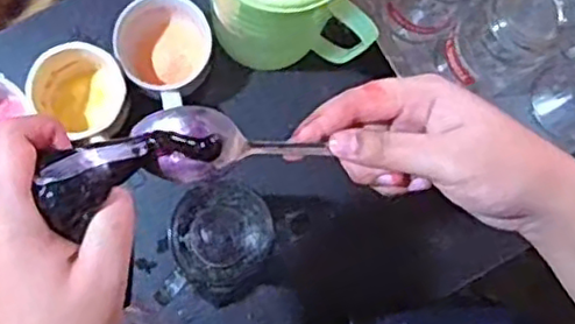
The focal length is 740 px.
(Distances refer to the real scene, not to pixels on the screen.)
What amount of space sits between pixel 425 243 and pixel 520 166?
12.20 inches

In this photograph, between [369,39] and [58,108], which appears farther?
[58,108]

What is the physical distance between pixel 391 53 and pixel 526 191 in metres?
0.300

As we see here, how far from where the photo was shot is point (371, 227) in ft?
2.161

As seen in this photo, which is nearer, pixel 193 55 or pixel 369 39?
pixel 369 39

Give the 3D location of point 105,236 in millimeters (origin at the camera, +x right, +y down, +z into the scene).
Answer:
(-79, 32, 317)

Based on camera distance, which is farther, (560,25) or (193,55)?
(193,55)

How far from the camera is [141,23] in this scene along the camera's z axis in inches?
25.15

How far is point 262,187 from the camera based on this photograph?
0.646 metres

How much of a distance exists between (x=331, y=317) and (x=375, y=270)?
0.056 m

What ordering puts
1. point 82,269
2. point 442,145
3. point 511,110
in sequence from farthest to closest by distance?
point 511,110
point 442,145
point 82,269

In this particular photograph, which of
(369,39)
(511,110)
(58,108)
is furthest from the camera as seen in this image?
(511,110)

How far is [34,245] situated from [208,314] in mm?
344

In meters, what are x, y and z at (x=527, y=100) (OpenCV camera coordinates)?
(0.216, -0.056, 0.678)

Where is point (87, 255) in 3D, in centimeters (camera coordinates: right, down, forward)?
(-8.5, 4.0, 31.3)

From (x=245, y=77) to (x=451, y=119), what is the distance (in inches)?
12.77

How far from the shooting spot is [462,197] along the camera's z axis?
1.197ft

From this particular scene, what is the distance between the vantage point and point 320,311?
65.2cm

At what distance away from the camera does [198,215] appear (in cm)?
63.0

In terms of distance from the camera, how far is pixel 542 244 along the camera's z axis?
1.301 feet

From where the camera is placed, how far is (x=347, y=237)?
0.658 metres

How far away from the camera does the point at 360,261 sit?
0.658 meters

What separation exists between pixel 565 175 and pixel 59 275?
237mm
